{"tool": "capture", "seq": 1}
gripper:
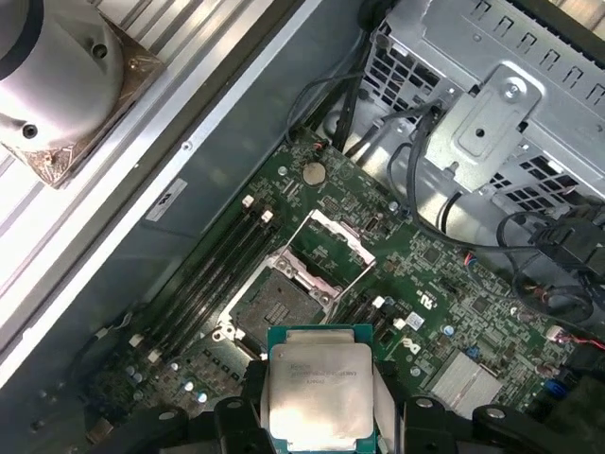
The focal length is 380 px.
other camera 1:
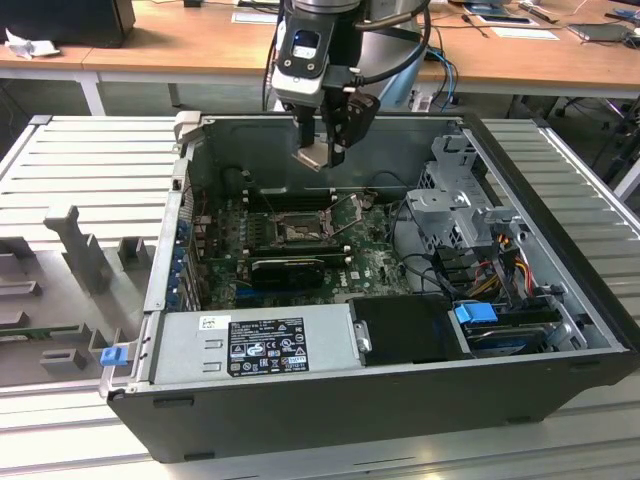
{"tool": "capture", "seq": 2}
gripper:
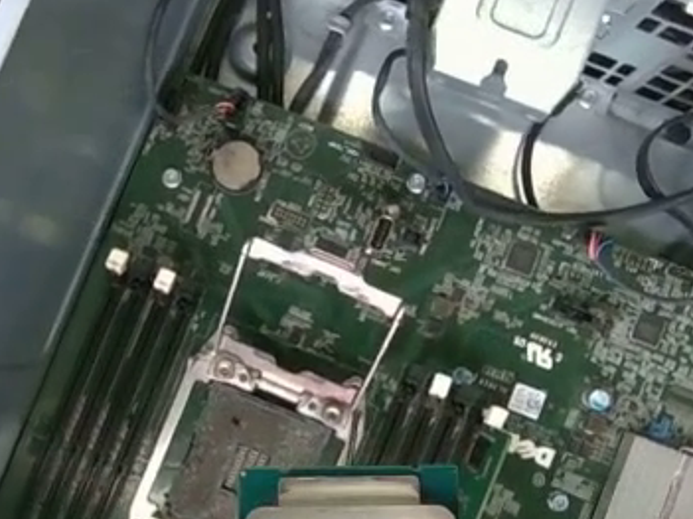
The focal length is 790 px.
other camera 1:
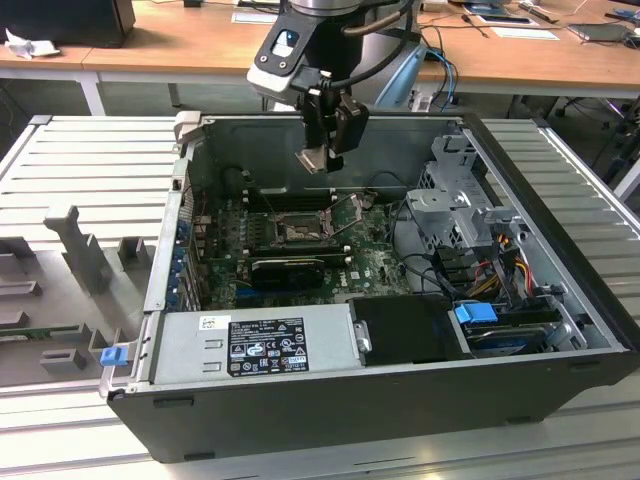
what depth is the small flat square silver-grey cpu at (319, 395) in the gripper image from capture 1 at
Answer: The camera sees the small flat square silver-grey cpu at (319, 395) in the gripper image from capture 1 at a depth of 153 millimetres.
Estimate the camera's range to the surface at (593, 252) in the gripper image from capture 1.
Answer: The scene depth at the surface at (593, 252) in the gripper image from capture 1 is 245 millimetres.
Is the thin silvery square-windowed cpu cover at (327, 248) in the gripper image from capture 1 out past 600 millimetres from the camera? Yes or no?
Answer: no
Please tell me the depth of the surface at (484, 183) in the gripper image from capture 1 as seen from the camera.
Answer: The picture puts the surface at (484, 183) in the gripper image from capture 1 at a depth of 243 millimetres.
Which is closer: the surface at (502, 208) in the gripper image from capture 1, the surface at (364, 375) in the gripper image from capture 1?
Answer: Depth-wise, of the surface at (502, 208) in the gripper image from capture 1 and the surface at (364, 375) in the gripper image from capture 1, the nearer is the surface at (364, 375) in the gripper image from capture 1.
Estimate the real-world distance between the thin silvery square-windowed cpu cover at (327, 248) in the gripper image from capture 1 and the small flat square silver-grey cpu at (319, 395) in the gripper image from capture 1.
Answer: The distance from the thin silvery square-windowed cpu cover at (327, 248) in the gripper image from capture 1 to the small flat square silver-grey cpu at (319, 395) in the gripper image from capture 1 is 178 millimetres.
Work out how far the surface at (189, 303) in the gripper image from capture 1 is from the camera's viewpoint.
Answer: The depth of the surface at (189, 303) in the gripper image from capture 1 is 321 millimetres.
